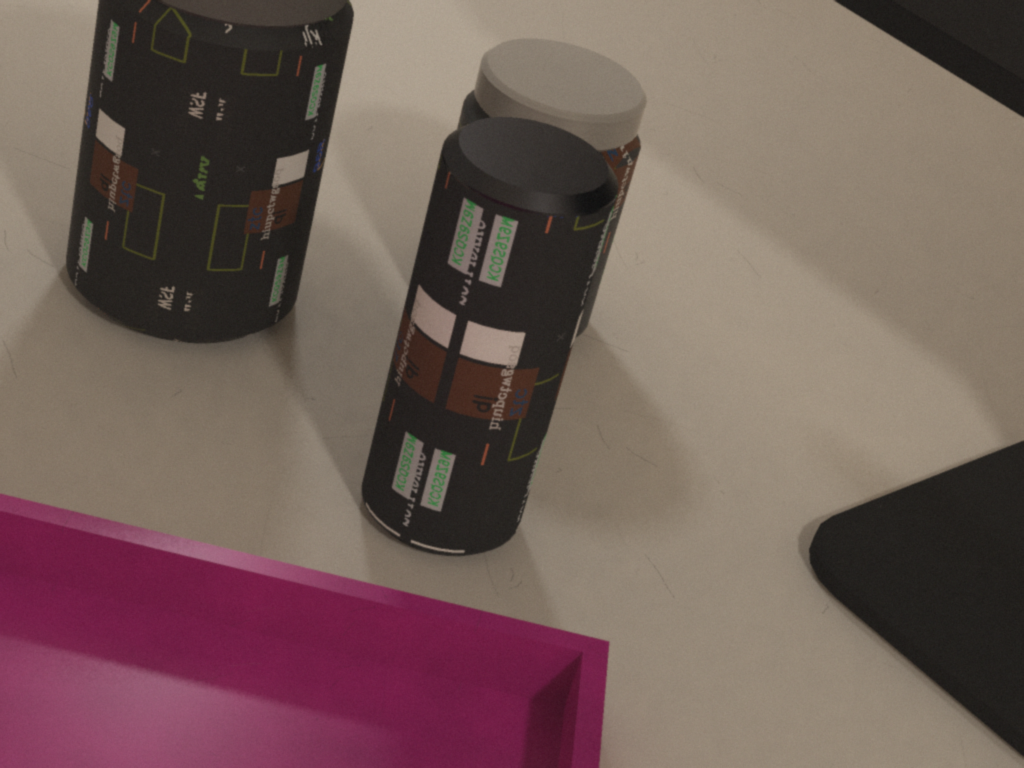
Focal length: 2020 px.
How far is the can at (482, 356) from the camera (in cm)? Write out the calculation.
Actual size: about 14.0 cm
Opposite edges: (434, 553), (541, 122)
Size in the image = sqrt((541 - 434)^2 + (553 - 122)^2) = 444 px
Depth = focal length * actual size / size in the image = 2020 * 14.0 / 444 = 63.7 cm
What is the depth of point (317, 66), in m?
0.660
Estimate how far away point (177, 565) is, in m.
0.578
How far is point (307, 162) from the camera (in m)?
0.684
